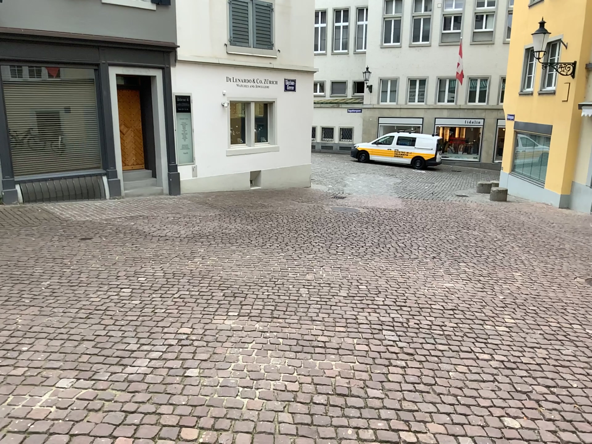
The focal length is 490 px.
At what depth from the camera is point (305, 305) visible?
4.82 metres

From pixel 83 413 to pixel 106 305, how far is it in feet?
6.67

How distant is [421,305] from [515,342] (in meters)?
1.04

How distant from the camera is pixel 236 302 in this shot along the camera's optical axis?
478 cm

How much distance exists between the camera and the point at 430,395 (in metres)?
3.10

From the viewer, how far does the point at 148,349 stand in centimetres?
353

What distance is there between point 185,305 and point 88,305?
34.8 inches

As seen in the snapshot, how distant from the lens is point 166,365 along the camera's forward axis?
327 cm

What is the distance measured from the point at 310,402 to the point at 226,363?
2.34 feet

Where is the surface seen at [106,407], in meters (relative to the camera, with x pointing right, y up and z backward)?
(-1.02, -1.02, -2.73)

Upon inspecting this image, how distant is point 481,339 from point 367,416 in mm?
1744

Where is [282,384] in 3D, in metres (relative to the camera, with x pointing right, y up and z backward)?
(-0.06, -1.02, -3.10)

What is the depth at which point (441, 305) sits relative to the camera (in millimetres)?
4996

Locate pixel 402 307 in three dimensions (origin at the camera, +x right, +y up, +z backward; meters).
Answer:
(1.10, -0.84, -4.87)

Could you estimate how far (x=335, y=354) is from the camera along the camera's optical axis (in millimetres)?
3611

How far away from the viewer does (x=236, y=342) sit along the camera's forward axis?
3.71 metres

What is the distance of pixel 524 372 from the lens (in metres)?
3.53
